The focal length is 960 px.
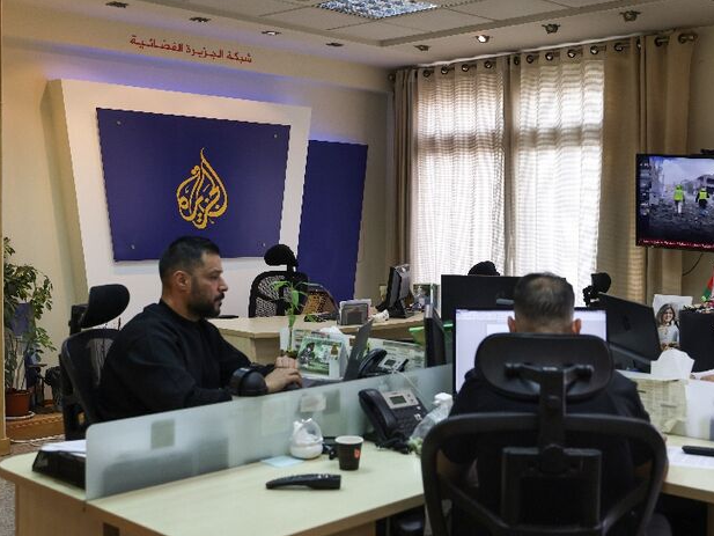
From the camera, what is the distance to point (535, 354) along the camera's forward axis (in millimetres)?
2215

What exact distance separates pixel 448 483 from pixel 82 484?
104cm

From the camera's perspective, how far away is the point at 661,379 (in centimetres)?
336

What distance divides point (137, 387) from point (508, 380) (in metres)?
1.55

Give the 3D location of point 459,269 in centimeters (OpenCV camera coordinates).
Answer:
(96, 1, 896)

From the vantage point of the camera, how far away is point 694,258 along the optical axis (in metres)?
7.37

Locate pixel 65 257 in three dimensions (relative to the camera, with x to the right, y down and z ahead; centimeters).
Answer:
(-222, -8, 738)

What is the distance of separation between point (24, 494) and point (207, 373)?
0.98m

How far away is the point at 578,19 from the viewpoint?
276 inches

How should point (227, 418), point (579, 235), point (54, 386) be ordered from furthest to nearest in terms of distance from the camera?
point (579, 235)
point (54, 386)
point (227, 418)

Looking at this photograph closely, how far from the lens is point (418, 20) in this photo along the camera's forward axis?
285 inches

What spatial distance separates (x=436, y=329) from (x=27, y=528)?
66.1 inches

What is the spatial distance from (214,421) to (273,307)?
4549 mm

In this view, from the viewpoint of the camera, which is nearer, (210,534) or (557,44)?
(210,534)

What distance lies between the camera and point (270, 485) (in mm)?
2722

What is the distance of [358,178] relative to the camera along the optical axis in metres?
9.54

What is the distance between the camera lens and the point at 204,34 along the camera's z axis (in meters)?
7.91

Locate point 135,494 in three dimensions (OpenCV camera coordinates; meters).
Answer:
(-0.60, 0.61, 2.62)

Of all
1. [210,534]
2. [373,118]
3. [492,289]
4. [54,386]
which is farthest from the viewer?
[373,118]

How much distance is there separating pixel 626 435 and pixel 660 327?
3.35 metres

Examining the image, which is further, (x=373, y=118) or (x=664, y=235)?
(x=373, y=118)

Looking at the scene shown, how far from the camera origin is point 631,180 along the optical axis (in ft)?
24.8
